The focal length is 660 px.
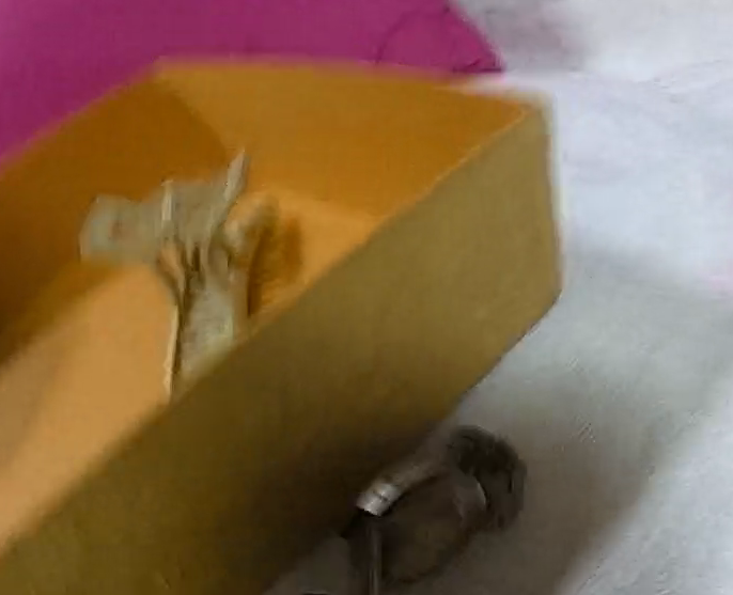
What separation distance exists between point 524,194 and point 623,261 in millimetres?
70

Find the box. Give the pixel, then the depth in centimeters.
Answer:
[331, 354], 12.9 centimeters

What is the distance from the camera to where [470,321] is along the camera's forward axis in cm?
16.1

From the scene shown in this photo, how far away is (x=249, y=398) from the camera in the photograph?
0.116 m

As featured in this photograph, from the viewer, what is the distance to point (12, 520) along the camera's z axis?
16.5cm

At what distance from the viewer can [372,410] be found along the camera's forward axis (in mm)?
144

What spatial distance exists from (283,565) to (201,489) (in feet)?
0.122

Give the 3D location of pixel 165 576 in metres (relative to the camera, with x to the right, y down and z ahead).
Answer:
(-0.039, 0.053, 0.114)

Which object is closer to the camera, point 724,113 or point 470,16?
point 724,113

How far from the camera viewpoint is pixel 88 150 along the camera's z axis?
270 millimetres

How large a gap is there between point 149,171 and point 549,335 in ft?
0.659

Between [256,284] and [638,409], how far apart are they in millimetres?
131

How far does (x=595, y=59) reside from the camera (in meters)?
0.453

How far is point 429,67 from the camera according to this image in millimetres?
409

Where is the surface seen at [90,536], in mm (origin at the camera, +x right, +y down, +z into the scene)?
(-47, 39, 99)

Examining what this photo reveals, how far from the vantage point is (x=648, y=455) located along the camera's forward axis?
0.145m

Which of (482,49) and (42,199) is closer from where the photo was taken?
(42,199)

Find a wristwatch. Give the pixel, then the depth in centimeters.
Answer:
[449,503], 13.7 centimeters

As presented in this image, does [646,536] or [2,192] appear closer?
[646,536]
